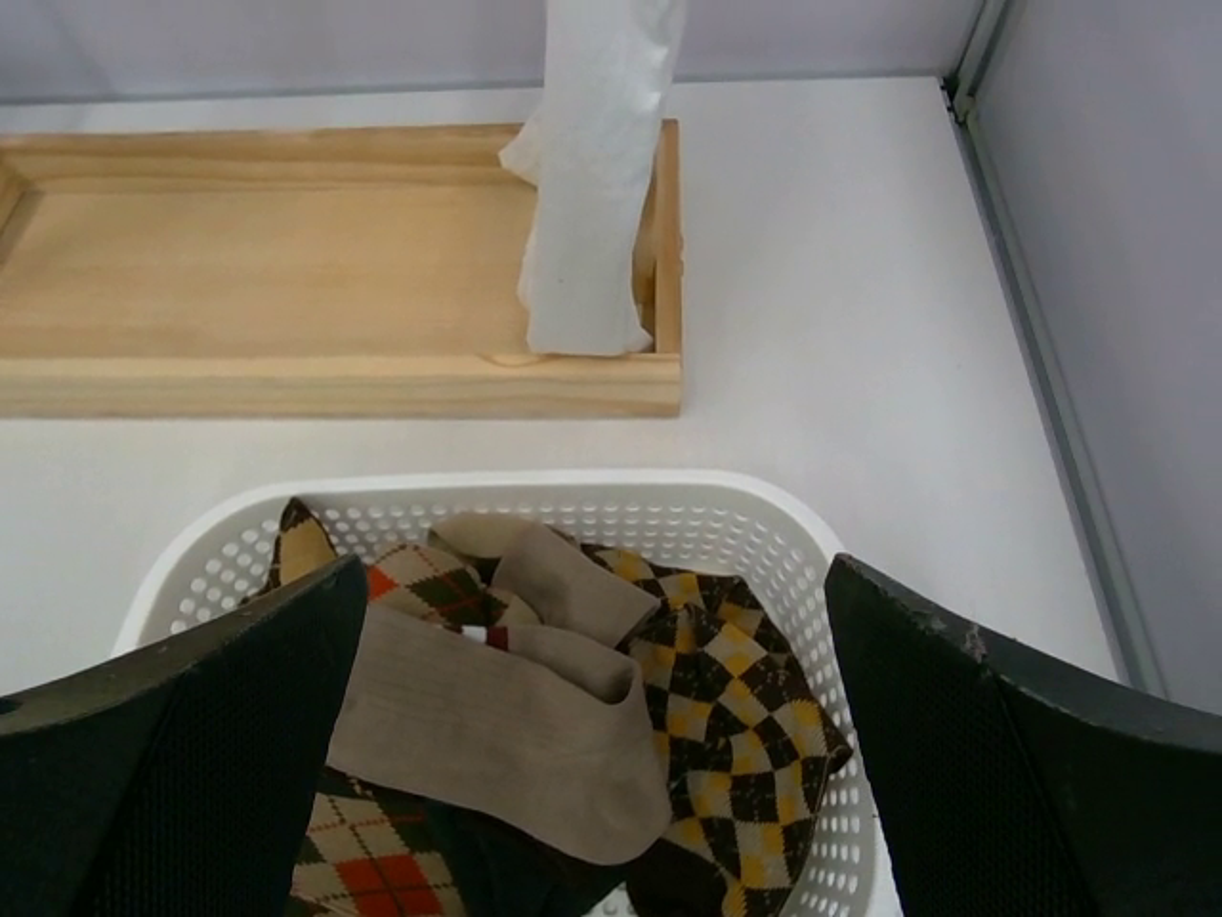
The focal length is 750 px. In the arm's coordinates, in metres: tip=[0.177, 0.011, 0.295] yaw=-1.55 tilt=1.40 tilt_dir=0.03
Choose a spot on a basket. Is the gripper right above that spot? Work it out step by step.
Basket: pixel (478, 493)
Going straight down, the gripper lands at: (623, 755)
Error right in the picture: about -0.073 m
Error up in the picture: about 0.126 m
Picture right, in the arm's axes = (cos(yaw), sin(yaw)) = (cos(-1.55), sin(-1.55)) = (0.021, -1.000)
Picture up, in the arm's axes = (-sin(yaw), cos(yaw)) = (1.000, 0.021)
Move = error right * picture right + error up * picture up = -0.073 * (0.021, -1.000) + 0.126 * (1.000, 0.021) = (0.124, 0.076) m
Goal = tip + move = (0.177, 0.011) + (0.124, 0.076) = (0.301, 0.087) m
Distance to move = sqrt(0.124^2 + 0.076^2) = 0.145 m
Lined up (within 0.02 m)? 0.145 >= 0.02, so no
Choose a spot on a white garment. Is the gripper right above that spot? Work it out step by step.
White garment: pixel (592, 172)
Going straight down, the gripper lands at: (623, 755)
Error right in the picture: about -0.006 m
Error up in the picture: about 0.197 m
Picture right, in the arm's axes = (cos(yaw), sin(yaw)) = (cos(-1.55), sin(-1.55)) = (0.021, -1.000)
Picture up, in the arm's axes = (-sin(yaw), cos(yaw)) = (1.000, 0.021)
Move = error right * picture right + error up * picture up = -0.006 * (0.021, -1.000) + 0.197 * (1.000, 0.021) = (0.197, 0.010) m
Goal = tip + move = (0.177, 0.011) + (0.197, 0.010) = (0.374, 0.021) m
Distance to move = sqrt(0.197^2 + 0.010^2) = 0.197 m
Lined up (within 0.02 m)? 0.197 >= 0.02, so no
